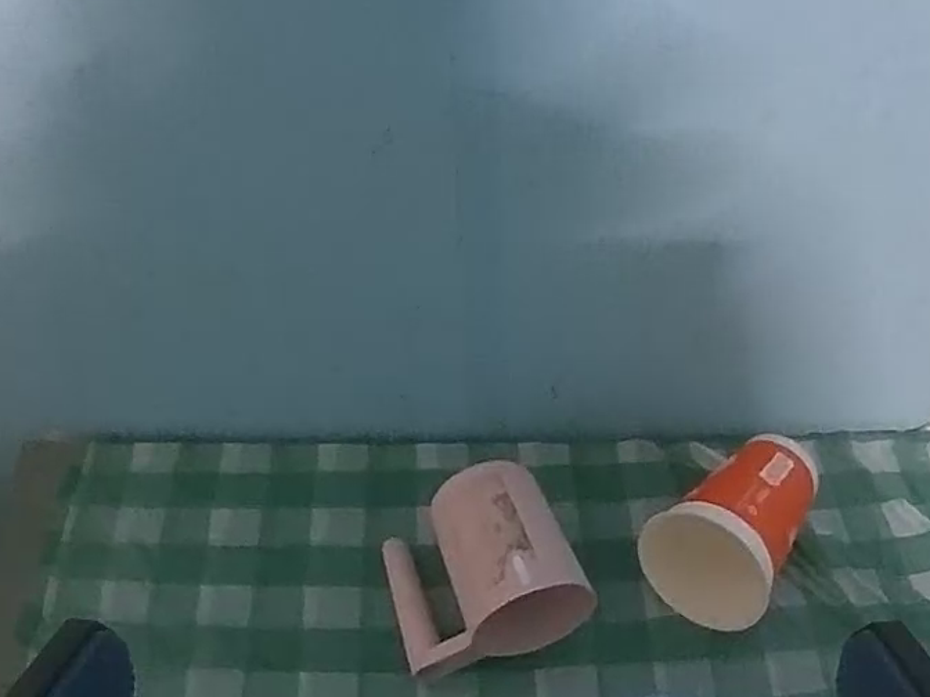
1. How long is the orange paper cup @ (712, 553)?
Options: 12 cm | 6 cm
12 cm
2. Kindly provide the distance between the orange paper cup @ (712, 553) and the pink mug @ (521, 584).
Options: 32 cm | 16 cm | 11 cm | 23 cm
11 cm
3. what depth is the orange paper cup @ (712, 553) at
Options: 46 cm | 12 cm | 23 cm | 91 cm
46 cm
